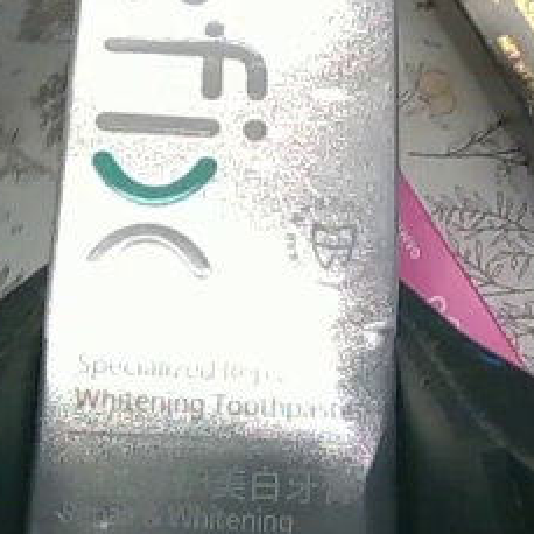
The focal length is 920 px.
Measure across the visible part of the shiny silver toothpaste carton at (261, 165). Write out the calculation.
Actual span: about 3.9 cm
Edges: (66, 165), (395, 165)
Span in pixels = 395 - 66 = 329 px
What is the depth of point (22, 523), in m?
0.103
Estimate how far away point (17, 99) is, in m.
0.330
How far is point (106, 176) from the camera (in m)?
0.109
